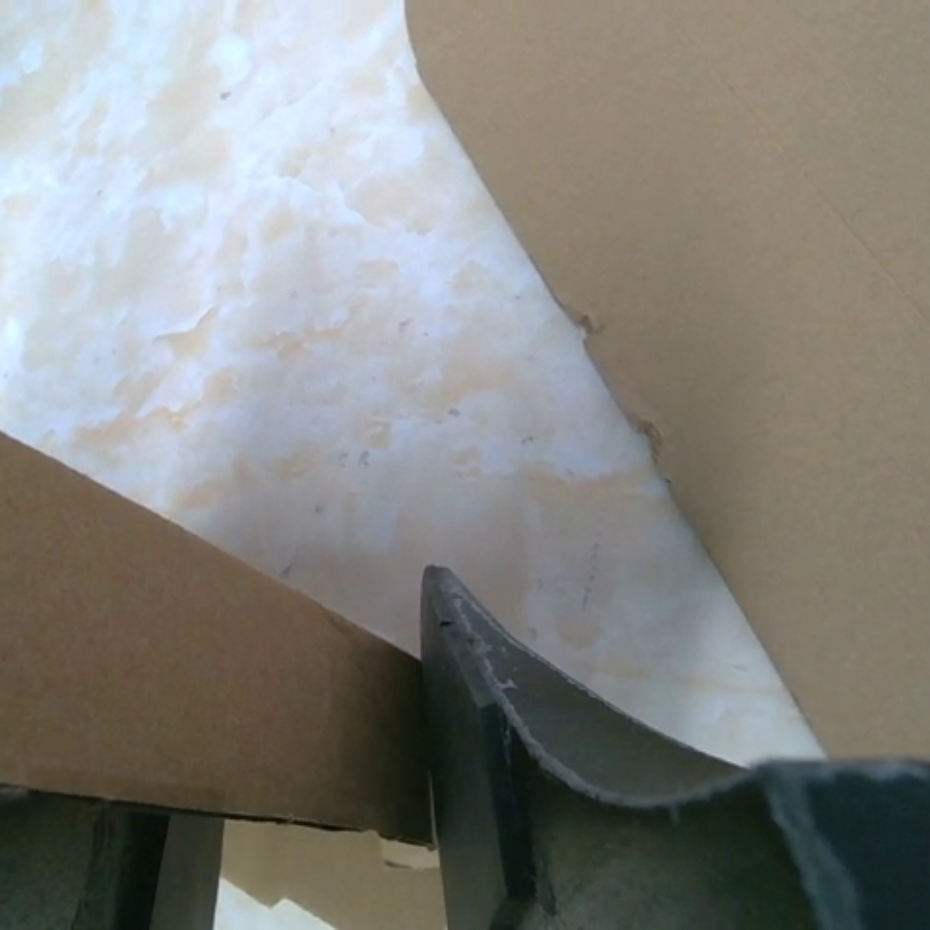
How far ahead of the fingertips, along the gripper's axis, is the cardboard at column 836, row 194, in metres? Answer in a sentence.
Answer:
For the fingertips to be even with the cardboard at column 836, row 194, the arm must advance 0.084 m.
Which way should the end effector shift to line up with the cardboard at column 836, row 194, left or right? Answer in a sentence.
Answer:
To grasp the cardboard at column 836, row 194, the jaws have to slide right.
